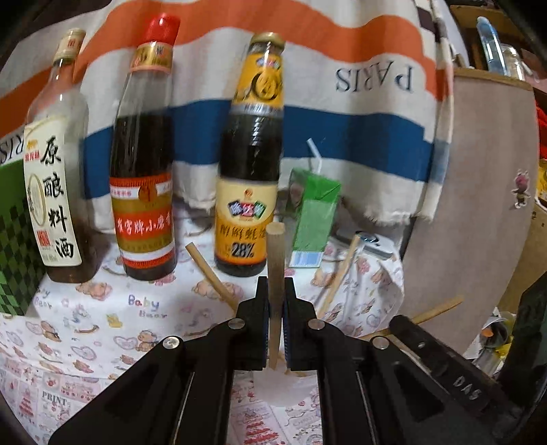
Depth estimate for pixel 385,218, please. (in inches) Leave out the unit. 8.2
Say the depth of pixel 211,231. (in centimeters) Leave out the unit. 27.6
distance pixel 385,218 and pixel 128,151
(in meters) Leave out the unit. 0.259
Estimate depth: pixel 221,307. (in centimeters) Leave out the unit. 19.5
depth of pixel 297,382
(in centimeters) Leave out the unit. 15.3
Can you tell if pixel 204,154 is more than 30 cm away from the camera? No
